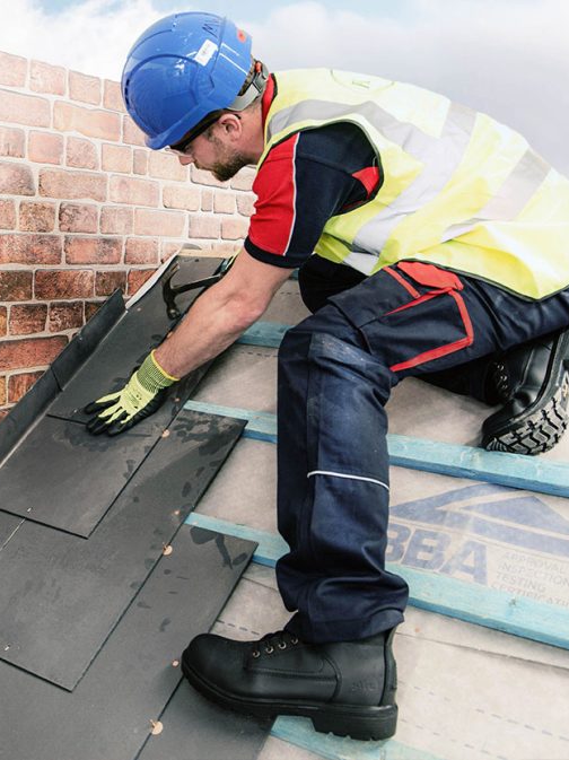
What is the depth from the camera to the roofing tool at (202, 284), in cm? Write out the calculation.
Opposite edges: (168, 319), (234, 256)
Actual span parallel to the image plane ≈ 32.0 cm
Apparent span = √((234 − 168)² + (319 − 256)²) = 91 px
Focal length ≈ 660 px
Distance from the camera = focal length × actual span / apparent span = 660 × 32.0 / 91 = 232.1 cm
